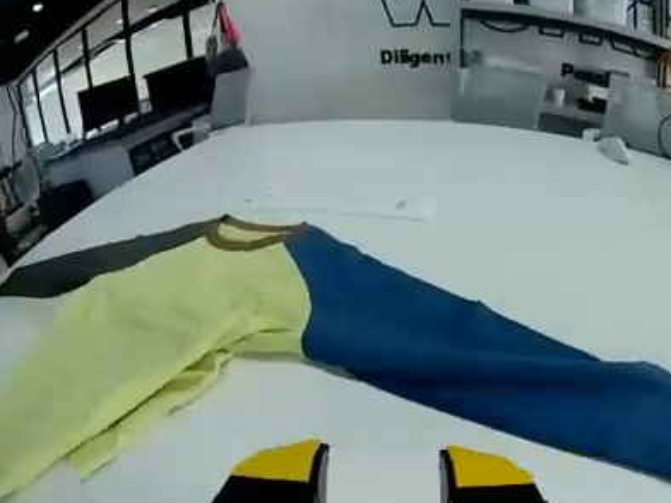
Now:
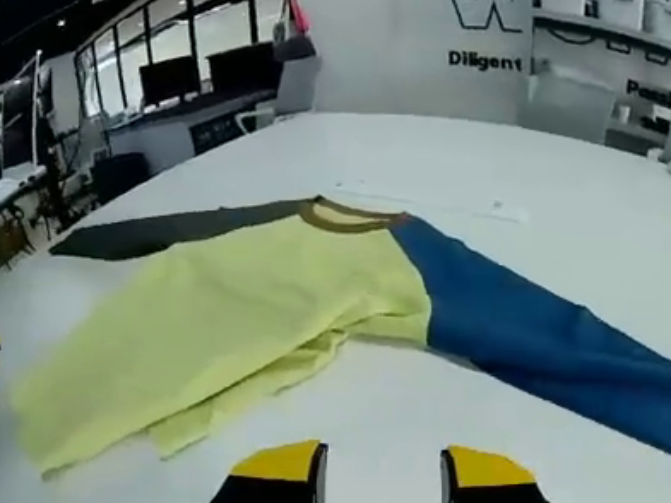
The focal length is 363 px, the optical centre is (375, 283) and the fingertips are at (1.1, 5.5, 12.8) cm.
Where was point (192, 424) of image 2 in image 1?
[103, 448]
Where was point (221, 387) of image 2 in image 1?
[125, 411]
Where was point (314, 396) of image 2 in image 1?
[201, 414]
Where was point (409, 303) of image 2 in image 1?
[289, 317]
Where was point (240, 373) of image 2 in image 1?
[140, 397]
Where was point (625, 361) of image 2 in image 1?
[527, 358]
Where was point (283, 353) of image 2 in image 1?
[173, 375]
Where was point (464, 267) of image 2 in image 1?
[354, 274]
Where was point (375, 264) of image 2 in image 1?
[266, 279]
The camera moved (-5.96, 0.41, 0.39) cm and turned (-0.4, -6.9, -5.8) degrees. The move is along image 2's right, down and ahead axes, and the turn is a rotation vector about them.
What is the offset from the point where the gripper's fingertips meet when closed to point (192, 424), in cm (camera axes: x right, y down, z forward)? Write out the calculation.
Match in image 1: (103, 448)
Lens distortion: too large to triangulate
Estimated depth ≈ 19.8 cm
Right of the camera ≈ -11.8 cm
Down from the camera ≈ 9.1 cm
From the fingertips = (right, down, depth) − fingertips = (-11.8, 9.1, 19.8) − (1.1, 5.5, 12.8) = (-12.9, 3.6, 7.0) cm
Is that point where the fingertips would close? no
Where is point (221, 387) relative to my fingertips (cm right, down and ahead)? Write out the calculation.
Match in image 1: (125, 411)
Lens distortion: too large to triangulate
Estimated depth ≈ 21.9 cm
Right of the camera ≈ -10.3 cm
Down from the camera ≈ 7.0 cm
From the fingertips = (right, down, depth) − fingertips = (-10.3, 7.0, 21.9) − (1.1, 5.5, 12.8) = (-11.4, 1.5, 9.1) cm
Is that point where the fingertips would close? no
